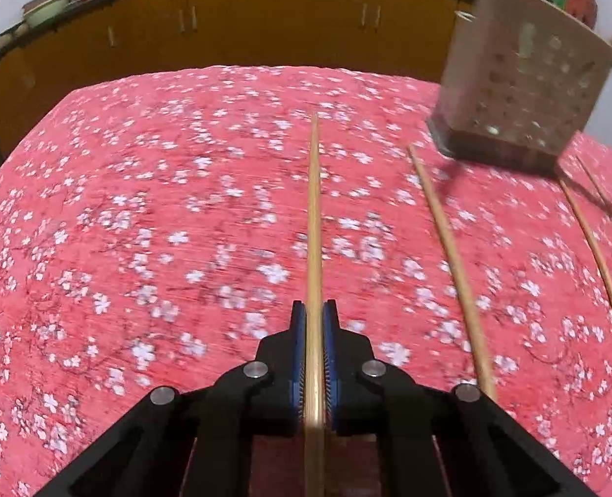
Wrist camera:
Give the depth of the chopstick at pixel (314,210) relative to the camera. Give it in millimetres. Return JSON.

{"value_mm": 163}

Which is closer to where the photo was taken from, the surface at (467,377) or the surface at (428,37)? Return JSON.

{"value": "surface at (467,377)"}

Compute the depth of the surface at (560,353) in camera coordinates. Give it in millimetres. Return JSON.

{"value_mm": 115}

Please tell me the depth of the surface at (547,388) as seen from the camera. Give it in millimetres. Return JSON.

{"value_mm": 105}

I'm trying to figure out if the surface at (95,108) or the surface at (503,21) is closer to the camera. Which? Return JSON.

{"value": "surface at (503,21)"}

